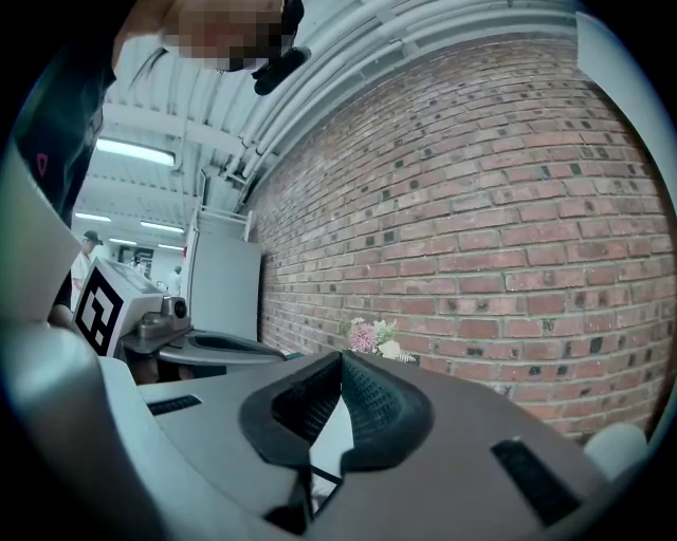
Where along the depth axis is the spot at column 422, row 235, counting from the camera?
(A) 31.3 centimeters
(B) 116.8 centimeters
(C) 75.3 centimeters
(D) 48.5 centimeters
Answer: (D) 48.5 centimeters
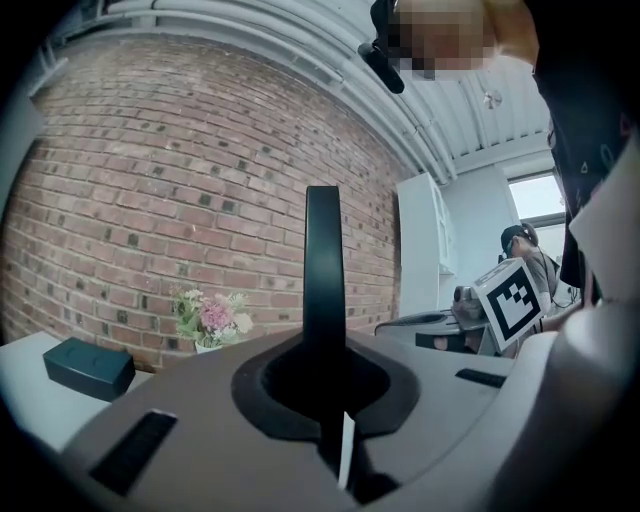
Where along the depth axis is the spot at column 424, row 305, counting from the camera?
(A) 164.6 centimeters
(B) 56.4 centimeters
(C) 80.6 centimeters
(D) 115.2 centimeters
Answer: (C) 80.6 centimeters
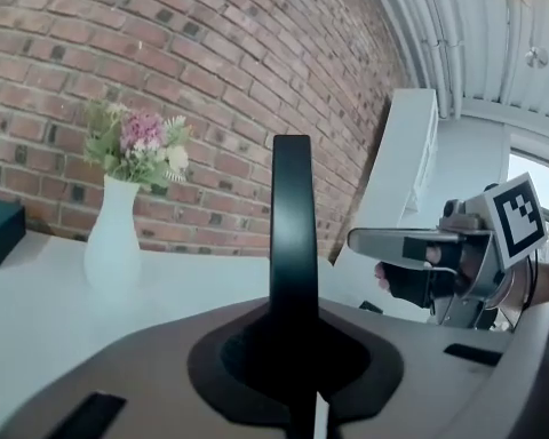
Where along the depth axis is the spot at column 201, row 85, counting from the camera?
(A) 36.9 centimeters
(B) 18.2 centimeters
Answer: (A) 36.9 centimeters
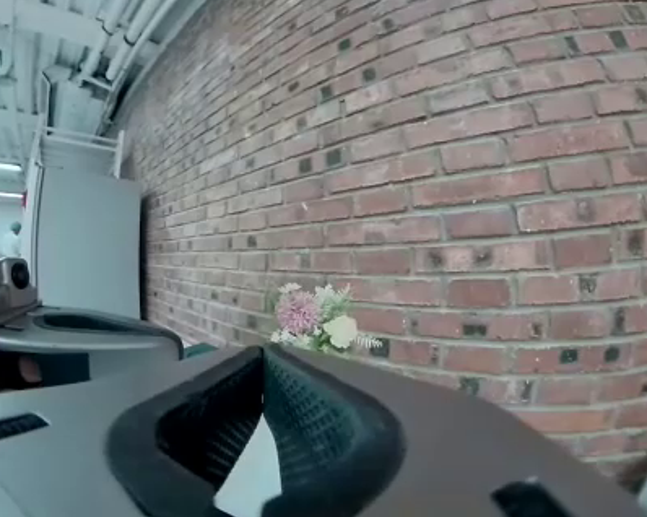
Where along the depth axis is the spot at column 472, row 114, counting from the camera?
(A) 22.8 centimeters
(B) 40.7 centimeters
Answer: (B) 40.7 centimeters
